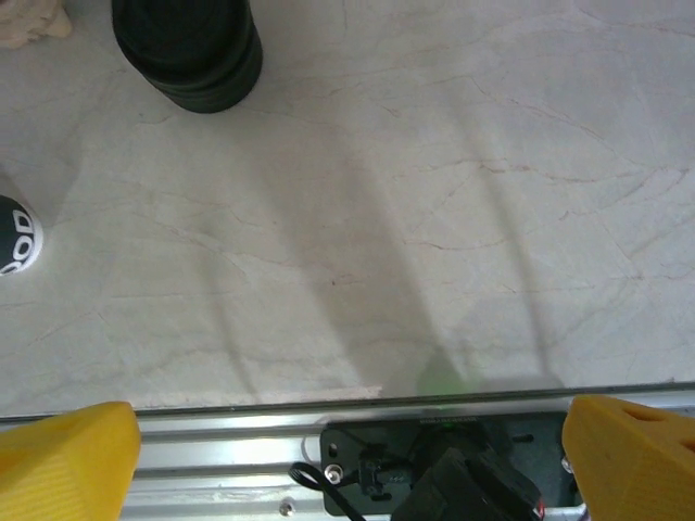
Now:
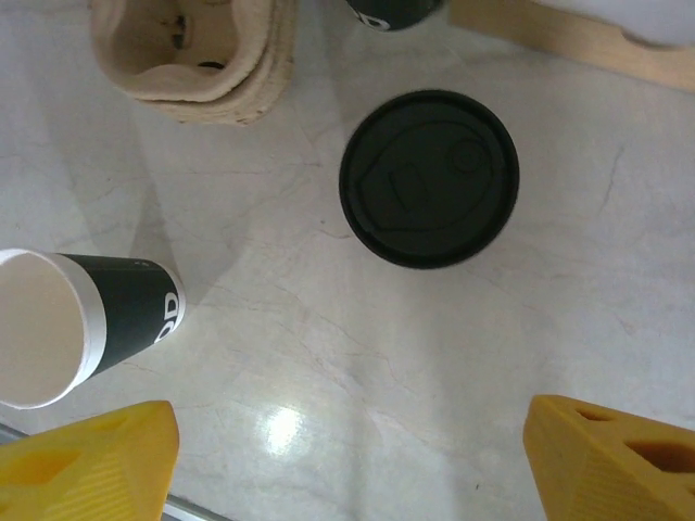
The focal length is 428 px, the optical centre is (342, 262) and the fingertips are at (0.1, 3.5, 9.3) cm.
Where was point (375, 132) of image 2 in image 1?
out of view
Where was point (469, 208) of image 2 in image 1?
[209, 16]
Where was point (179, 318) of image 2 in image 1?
[38, 244]
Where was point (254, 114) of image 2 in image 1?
[40, 21]
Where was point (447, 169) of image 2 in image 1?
out of view
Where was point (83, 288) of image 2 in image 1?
out of view
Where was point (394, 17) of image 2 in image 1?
out of view
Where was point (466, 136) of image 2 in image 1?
out of view
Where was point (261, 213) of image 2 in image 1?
[87, 125]
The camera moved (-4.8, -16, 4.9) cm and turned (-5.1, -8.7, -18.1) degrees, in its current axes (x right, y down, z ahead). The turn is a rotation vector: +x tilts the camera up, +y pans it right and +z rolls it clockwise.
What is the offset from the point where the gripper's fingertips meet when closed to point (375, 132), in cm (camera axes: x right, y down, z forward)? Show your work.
Same point in image 1: out of view, so can't triangulate
Depth ≈ 20.3 cm
Right of the camera = (x − centre x) × depth / focal length = (375 − 342) × 20.3 / 428 = 1.6 cm
Down from the camera = (y − centre y) × depth / focal length = (132 − 262) × 20.3 / 428 = -6.2 cm
Offset = (right, down, depth) − fingertips = (1.6, -6.2, 20.3) − (0.1, 3.5, 9.3) = (1.5, -9.7, 11.0) cm
Between the fingers? no
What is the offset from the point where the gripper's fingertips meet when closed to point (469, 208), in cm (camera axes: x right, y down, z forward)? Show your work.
Same point in image 1: (209, 16)
Lens distortion: small
Without the rotation = (209, 16) rotated by (5.1, 8.7, 18.1) degrees = (362, -52)
Disparity in y = -52 − 208 = -260 px
Pixels from centre = -52 − 262 = -314 px
Depth = (focal length × move down − pixels from centre × move ahead) / disparity = (428 × (-16) − (-314) × 4.9) / (-260) = (-6848 − (-1538.6)) / (-260) = -5309.4 / (-260) = 20.4 cm
Right of the camera = (x − centre x) × depth / focal length = (469 − 342) × 20.4 / 428 = 6.1 cm
Down from the camera = (y − centre y) × depth / focal length = (208 − 262) × 20.4 / 428 = -2.6 cm
Offset = (right, down, depth) − fingertips = (6.1, -2.6, 20.4) − (0.1, 3.5, 9.3) = (6.0, -6.1, 11.1) cm
Between the fingers? no
